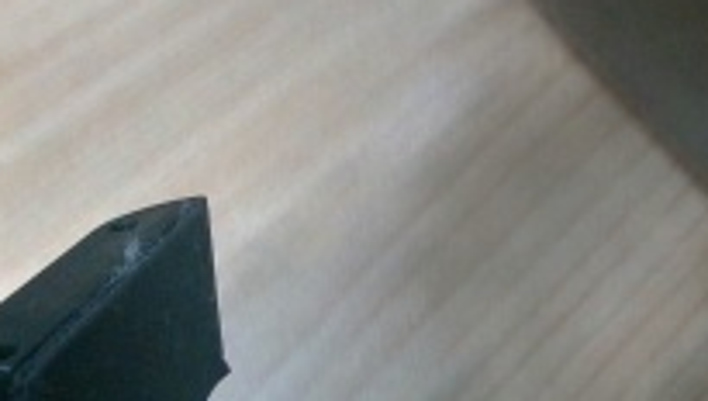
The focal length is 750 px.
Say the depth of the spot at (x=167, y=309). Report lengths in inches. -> Close to 3.5 in.
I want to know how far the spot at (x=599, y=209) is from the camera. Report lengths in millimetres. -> Estimated at 145 mm.
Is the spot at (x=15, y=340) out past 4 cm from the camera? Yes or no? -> Yes
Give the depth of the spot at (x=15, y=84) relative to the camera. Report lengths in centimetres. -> Depth: 18.5 cm.
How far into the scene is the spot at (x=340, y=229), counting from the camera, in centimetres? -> Roughly 15.3 cm.
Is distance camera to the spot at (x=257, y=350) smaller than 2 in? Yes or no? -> No
